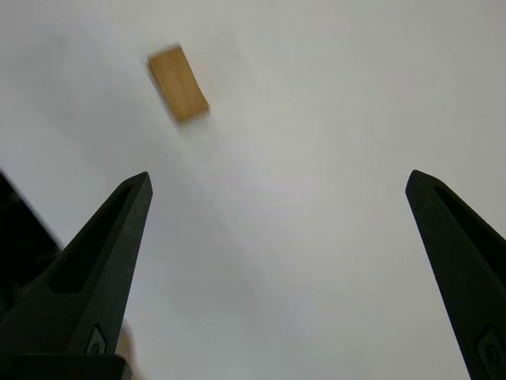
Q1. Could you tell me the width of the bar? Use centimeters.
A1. 3.6 centimetres

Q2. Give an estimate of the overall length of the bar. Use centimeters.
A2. 6.6 centimetres

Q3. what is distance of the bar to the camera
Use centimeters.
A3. 32.2 centimetres

